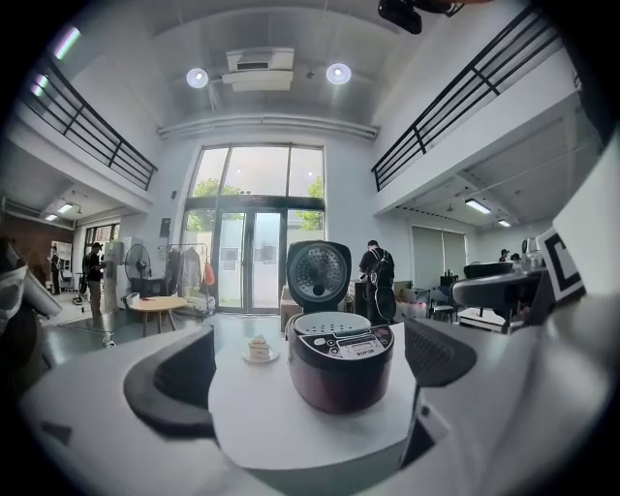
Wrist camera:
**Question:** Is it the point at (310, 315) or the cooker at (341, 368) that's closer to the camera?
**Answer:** The cooker at (341, 368) is the nearer one.

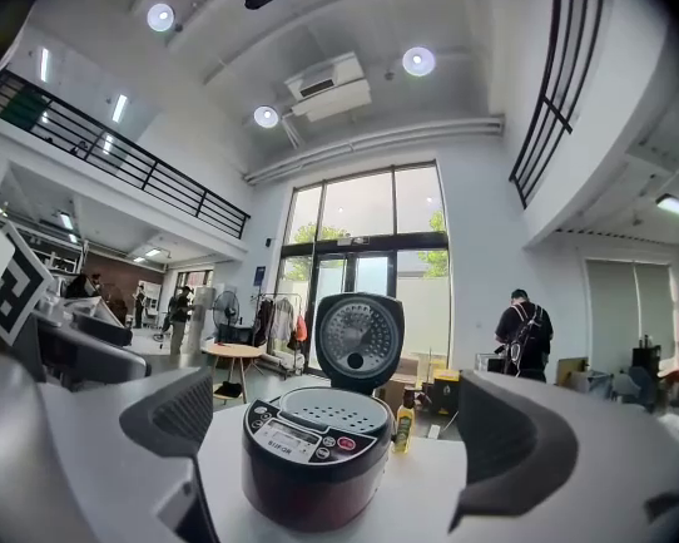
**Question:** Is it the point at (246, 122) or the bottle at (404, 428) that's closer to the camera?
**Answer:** The bottle at (404, 428) is the nearer one.

